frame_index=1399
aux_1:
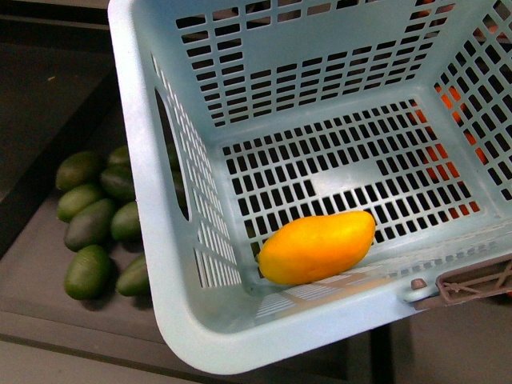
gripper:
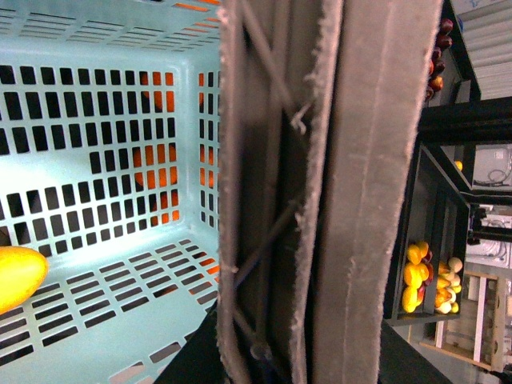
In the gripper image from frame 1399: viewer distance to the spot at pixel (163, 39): 25.0cm
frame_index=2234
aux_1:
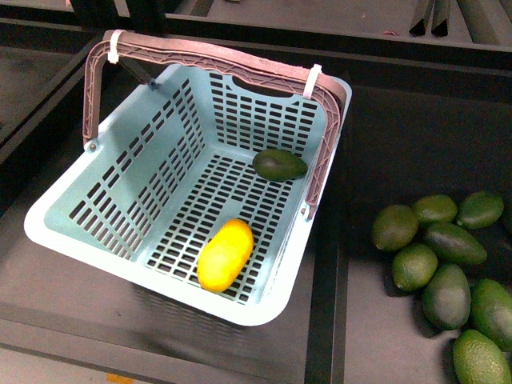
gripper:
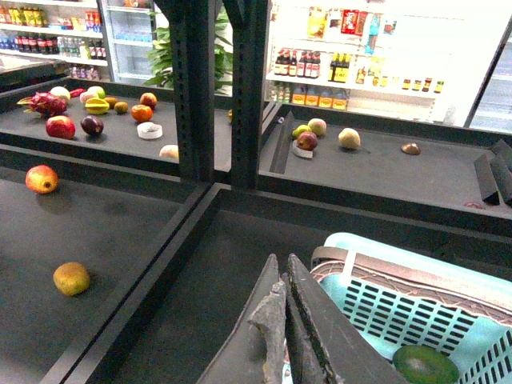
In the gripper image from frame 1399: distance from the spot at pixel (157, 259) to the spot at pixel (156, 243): 2.9cm
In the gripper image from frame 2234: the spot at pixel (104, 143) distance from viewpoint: 123.4cm
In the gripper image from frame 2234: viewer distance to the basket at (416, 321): 50.5cm
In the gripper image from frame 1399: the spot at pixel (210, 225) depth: 37.4cm
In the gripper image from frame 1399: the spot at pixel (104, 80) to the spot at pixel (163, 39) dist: 7.1cm
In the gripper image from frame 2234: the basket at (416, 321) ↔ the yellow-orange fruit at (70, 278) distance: 61.9cm
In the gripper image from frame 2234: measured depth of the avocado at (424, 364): 48.4cm
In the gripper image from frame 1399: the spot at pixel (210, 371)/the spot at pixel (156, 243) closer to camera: the spot at pixel (210, 371)
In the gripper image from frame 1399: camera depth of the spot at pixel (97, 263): 31.9cm
